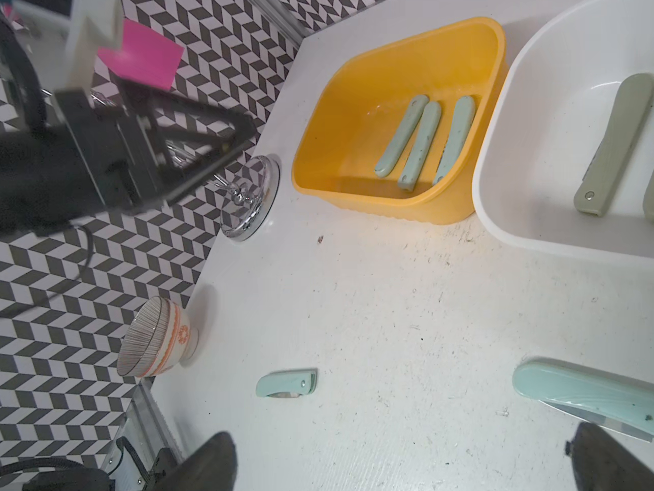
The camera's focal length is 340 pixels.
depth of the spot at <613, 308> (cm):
20
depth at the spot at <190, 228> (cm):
73
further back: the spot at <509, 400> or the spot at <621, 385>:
spot at <509, 400>
